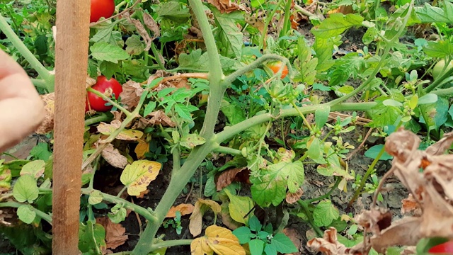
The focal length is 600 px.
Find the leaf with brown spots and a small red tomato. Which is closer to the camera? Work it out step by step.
Leaf with brown spots: at (139, 176), depth ≈ 78.0 cm
Small red tomato: at (105, 90), depth ≈ 86.1 cm
Comparison: 78.0 < 86.1
Answer: leaf with brown spots
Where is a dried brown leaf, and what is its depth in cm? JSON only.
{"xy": [48, 114], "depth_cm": 75.9}
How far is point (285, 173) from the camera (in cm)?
76.6
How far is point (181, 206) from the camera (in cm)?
88.0
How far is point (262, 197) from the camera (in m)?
0.783
